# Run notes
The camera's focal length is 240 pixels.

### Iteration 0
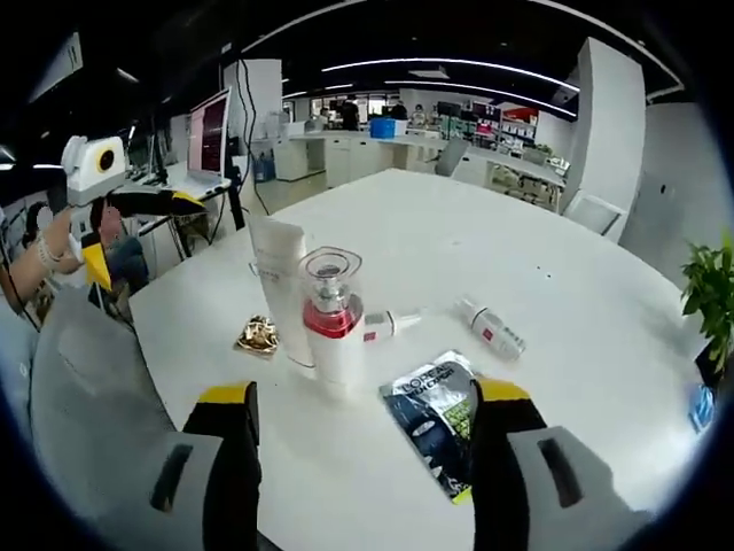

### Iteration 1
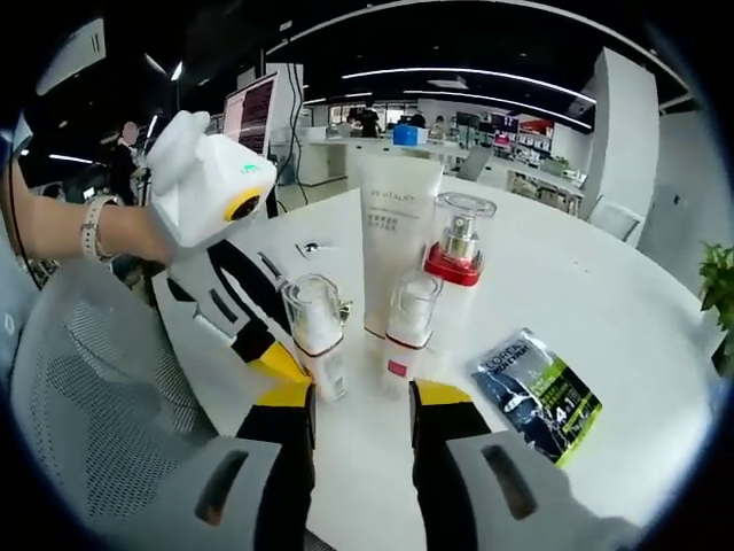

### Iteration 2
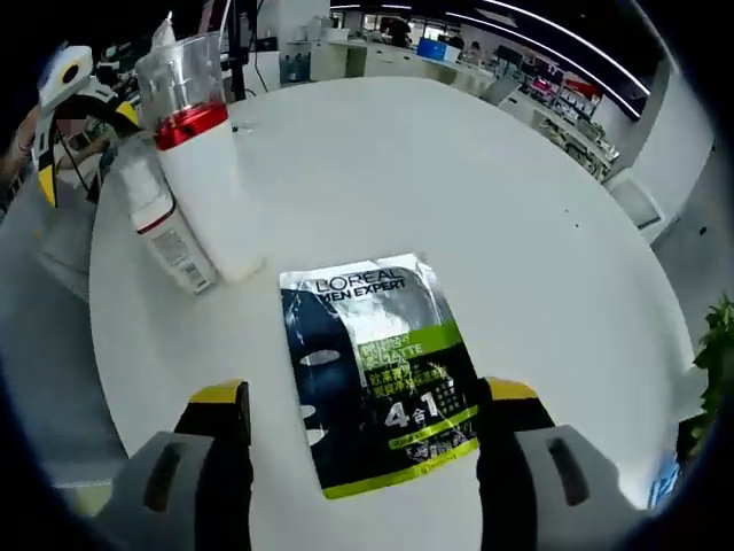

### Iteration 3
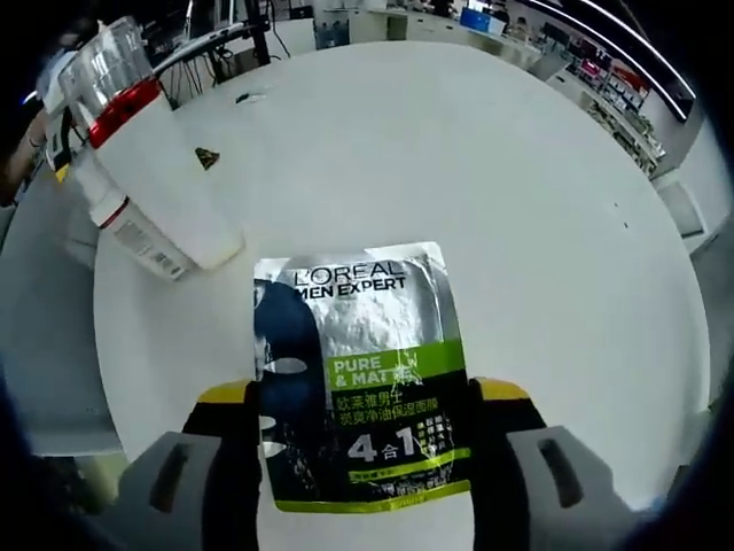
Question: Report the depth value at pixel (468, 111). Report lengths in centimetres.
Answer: roughly 23.7 cm

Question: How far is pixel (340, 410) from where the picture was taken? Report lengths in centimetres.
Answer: roughly 10.7 cm

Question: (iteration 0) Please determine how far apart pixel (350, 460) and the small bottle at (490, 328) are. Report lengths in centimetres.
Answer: roughly 23.0 cm

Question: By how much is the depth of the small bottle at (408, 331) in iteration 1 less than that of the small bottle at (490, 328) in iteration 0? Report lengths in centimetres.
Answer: 13.7 cm

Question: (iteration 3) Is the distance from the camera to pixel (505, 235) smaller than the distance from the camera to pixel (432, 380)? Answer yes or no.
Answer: no

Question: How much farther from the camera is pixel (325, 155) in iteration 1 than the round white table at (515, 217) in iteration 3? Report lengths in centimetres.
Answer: 318.3 cm

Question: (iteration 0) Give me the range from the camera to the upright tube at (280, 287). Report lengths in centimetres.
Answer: roughly 17.7 cm

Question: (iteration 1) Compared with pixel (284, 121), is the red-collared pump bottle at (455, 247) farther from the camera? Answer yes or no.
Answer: no

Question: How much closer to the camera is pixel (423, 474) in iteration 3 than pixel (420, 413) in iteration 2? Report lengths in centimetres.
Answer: 3.5 cm

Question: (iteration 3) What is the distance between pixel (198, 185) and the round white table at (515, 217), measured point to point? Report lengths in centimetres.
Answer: roughly 21.6 cm

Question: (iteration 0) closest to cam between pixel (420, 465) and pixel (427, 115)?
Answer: pixel (420, 465)

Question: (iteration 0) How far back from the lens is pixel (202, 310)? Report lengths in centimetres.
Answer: roughly 33.2 cm

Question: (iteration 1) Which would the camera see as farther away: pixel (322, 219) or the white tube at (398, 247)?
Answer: pixel (322, 219)

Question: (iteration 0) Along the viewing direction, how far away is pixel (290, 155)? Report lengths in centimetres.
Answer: roughly 318.8 cm

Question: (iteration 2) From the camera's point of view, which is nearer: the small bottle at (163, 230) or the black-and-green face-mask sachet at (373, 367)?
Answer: the small bottle

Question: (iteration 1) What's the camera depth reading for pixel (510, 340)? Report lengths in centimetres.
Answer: roughly 24.2 cm

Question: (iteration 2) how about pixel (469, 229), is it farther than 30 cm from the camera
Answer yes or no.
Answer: no

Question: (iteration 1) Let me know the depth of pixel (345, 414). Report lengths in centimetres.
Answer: roughly 18.2 cm

